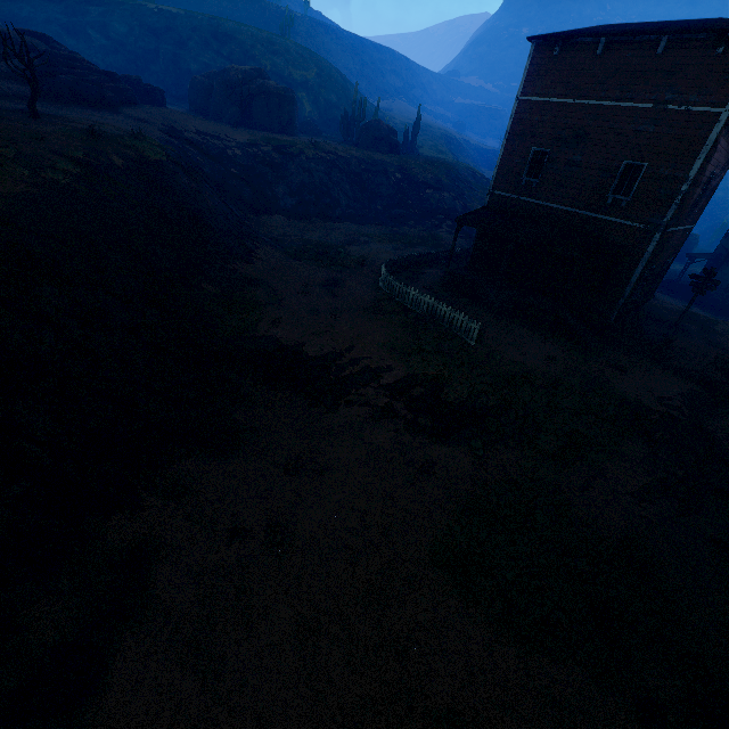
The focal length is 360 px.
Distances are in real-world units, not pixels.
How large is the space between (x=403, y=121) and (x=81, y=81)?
58769 mm

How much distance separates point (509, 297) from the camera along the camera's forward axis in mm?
17969

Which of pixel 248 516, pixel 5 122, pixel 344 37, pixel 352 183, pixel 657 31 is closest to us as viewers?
pixel 248 516

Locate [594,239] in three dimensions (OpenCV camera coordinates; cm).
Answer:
(1002, -545, 1591)

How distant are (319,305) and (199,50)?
5583cm

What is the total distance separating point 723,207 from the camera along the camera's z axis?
7338cm

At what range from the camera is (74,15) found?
160 ft

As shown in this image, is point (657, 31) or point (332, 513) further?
point (657, 31)

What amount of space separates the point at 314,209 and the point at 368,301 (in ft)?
54.4

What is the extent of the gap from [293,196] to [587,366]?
25.6 metres

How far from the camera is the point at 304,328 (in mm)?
15109

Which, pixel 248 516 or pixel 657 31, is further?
pixel 657 31

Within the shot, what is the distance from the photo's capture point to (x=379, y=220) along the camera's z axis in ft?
109

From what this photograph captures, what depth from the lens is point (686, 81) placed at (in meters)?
13.1

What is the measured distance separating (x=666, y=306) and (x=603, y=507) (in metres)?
19.5

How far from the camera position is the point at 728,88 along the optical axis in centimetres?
1240

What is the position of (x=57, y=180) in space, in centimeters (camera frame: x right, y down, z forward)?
(-1059, -634, 1257)

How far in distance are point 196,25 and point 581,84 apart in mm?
58995

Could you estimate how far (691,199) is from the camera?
1573 cm

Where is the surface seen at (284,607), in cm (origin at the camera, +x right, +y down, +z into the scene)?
(-173, 523, 784)

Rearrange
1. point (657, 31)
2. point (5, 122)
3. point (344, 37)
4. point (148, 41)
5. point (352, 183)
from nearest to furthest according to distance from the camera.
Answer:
point (657, 31) < point (5, 122) < point (352, 183) < point (148, 41) < point (344, 37)

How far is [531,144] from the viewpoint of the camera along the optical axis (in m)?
17.2

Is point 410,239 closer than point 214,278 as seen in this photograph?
No
